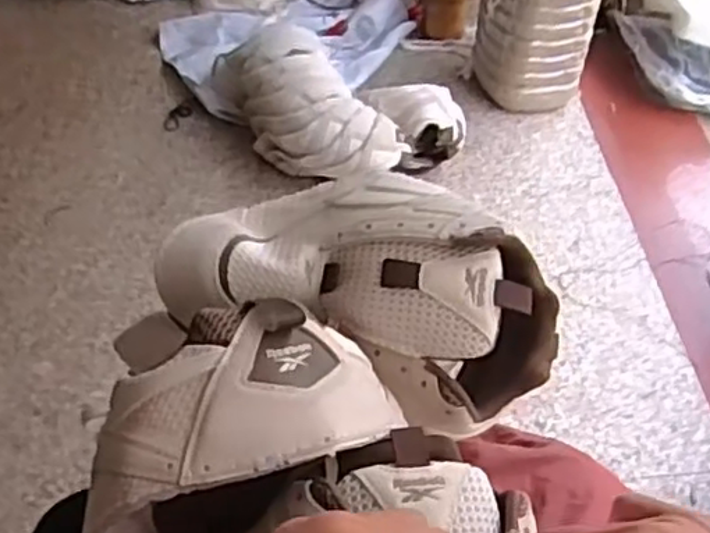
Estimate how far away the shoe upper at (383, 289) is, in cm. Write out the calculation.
Edges: (185, 222), (550, 377)
Actual size ≈ 21.9 cm
Size in the image = √((550 - 185)² + (377 - 222)²) = 397 px
Focal length ≈ 820 px
Depth = focal length × actual size / size in the image = 820 × 21.9 / 397 = 45.2 cm
